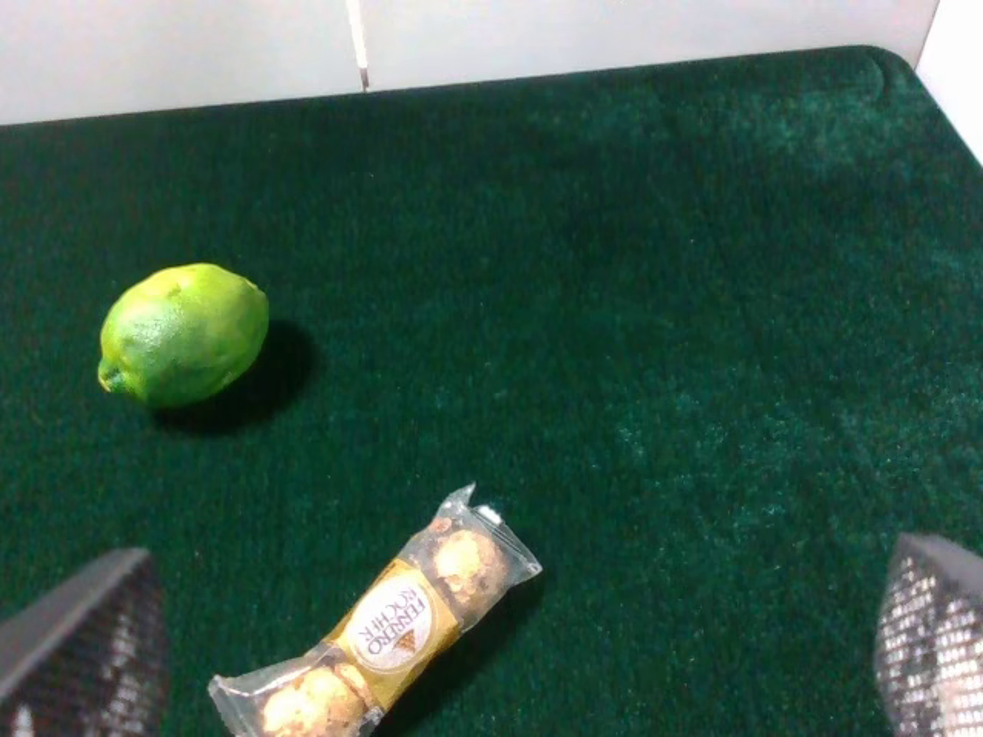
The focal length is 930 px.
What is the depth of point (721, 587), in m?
0.403
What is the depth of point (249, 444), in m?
0.460
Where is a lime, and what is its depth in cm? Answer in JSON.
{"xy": [182, 333], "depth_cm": 44.0}
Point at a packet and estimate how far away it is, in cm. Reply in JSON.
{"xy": [452, 571], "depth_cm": 37.5}
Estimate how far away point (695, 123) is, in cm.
61.8
